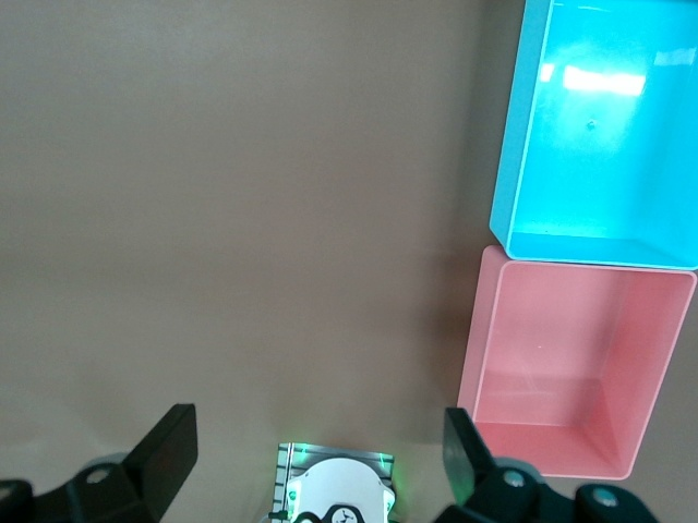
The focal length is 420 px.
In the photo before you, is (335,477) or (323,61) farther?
(335,477)

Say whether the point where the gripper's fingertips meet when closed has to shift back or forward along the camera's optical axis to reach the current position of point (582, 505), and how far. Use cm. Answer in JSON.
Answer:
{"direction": "back", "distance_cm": 6.9}

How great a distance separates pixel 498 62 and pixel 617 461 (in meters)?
0.586

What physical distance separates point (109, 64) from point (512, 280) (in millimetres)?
610

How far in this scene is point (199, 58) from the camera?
20.58 inches

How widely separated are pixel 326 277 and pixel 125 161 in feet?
1.029

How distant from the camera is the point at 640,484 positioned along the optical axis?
0.730 metres

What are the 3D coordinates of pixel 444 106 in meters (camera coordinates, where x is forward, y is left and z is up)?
(0.540, -0.119, 0.202)

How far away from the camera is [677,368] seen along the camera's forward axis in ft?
2.160

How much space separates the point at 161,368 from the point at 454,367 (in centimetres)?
46.0

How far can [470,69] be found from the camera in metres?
0.526

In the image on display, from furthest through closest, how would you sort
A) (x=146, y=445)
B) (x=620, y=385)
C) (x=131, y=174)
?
(x=620, y=385) → (x=131, y=174) → (x=146, y=445)

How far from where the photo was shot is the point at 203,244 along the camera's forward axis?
0.599 metres

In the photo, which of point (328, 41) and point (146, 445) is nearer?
point (146, 445)

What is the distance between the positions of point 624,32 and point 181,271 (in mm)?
661

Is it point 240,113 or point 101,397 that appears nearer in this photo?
point 240,113

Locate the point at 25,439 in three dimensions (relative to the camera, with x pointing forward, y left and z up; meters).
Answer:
(0.705, 0.550, -0.298)

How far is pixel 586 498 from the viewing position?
3.76 inches

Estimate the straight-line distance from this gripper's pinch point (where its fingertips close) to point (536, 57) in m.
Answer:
0.452

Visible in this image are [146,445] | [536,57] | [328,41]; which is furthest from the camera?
[328,41]

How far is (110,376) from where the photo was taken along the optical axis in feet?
2.188

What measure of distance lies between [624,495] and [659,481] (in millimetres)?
854

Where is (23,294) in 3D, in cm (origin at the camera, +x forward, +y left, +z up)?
(62.3, 48.9, -4.7)

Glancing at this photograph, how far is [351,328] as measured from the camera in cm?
63.9

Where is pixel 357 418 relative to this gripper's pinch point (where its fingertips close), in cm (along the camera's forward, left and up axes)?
(52.8, -2.0, -19.6)

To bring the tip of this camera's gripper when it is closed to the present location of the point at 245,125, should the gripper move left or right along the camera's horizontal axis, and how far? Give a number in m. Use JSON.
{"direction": "left", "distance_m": 0.127}

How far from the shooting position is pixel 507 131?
0.536 meters
